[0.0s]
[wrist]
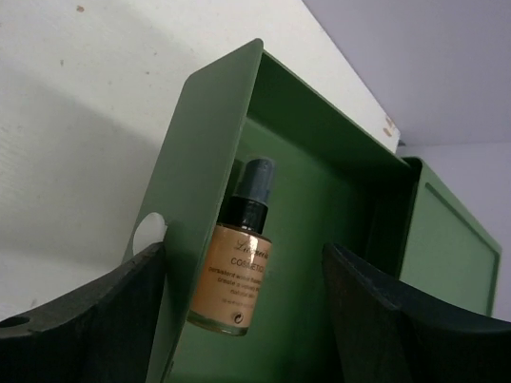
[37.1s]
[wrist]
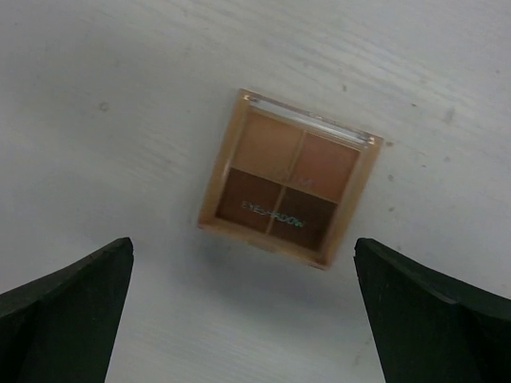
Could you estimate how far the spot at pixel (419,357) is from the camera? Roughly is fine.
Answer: Approximately 10 centimeters
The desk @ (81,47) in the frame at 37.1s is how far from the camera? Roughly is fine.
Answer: Approximately 17 centimeters
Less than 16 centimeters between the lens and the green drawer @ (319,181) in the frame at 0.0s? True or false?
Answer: False
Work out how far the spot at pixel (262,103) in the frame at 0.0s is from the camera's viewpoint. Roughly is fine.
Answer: Approximately 21 centimeters
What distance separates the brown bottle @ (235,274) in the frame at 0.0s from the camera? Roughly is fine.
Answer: Approximately 19 centimeters
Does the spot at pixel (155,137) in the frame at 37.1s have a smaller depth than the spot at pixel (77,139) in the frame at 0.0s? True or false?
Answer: True
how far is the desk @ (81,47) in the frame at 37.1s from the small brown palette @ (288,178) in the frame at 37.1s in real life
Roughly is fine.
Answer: Approximately 11 centimeters
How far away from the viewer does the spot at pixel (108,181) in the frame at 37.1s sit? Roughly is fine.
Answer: Approximately 18 centimeters
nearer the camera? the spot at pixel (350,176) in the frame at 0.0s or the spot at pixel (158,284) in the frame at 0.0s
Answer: The spot at pixel (158,284) in the frame at 0.0s
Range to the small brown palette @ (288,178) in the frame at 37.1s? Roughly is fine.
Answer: Approximately 17 centimeters
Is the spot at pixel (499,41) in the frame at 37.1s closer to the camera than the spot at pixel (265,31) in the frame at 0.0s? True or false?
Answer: True
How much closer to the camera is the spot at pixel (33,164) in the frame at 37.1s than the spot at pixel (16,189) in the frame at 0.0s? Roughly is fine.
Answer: 9 centimeters
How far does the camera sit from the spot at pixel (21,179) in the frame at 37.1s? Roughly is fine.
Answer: Approximately 18 centimeters
